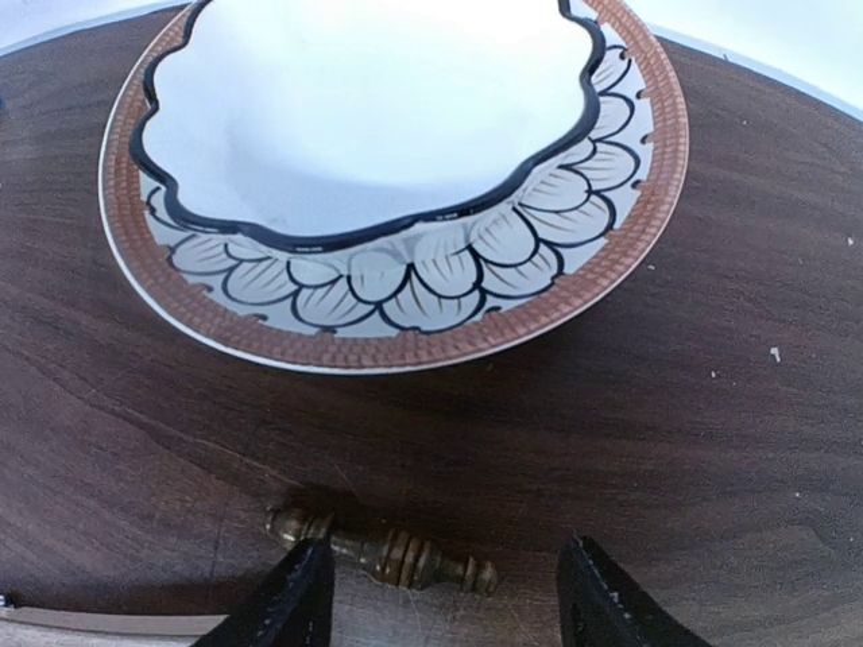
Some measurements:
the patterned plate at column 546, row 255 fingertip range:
86 mm.
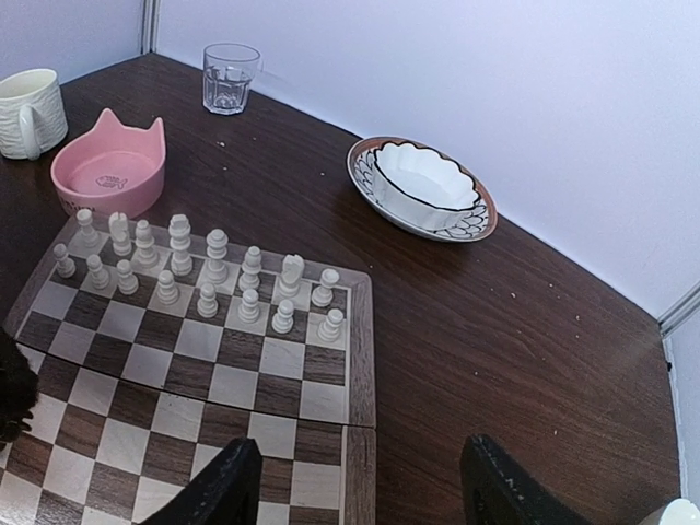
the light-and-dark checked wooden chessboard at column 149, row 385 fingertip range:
179 mm.
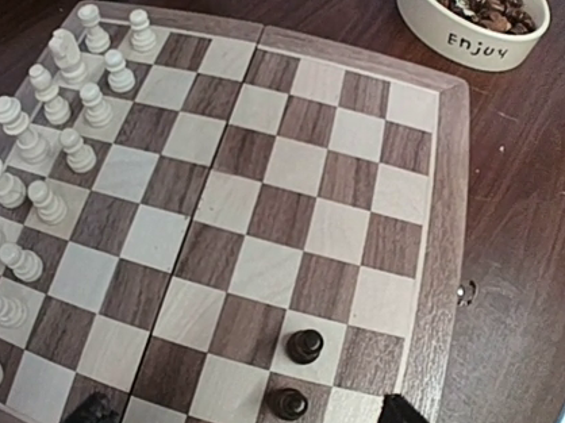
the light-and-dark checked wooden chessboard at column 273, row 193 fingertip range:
152 mm.
